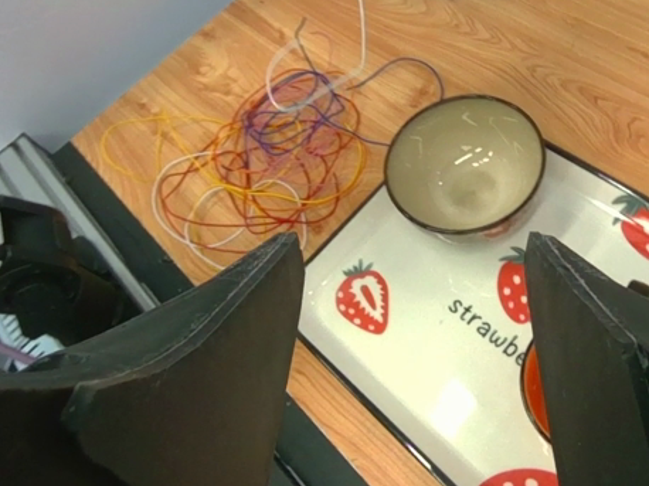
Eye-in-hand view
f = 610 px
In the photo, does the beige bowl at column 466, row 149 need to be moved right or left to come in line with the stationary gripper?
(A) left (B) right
(A) left
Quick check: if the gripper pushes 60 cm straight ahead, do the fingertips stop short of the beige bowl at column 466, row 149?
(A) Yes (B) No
(B) No
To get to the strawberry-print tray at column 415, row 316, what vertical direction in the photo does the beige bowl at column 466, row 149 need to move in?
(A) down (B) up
(A) down
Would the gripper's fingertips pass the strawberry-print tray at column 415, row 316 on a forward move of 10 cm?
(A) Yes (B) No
(B) No
